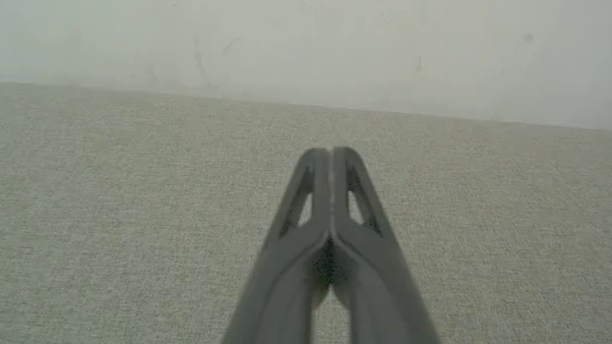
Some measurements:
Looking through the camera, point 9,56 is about 59 centimetres away.
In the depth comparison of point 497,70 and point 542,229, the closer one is point 542,229.
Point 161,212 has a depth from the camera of 30 centimetres.
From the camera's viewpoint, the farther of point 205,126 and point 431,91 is point 431,91.
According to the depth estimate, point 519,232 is 30 centimetres from the camera.
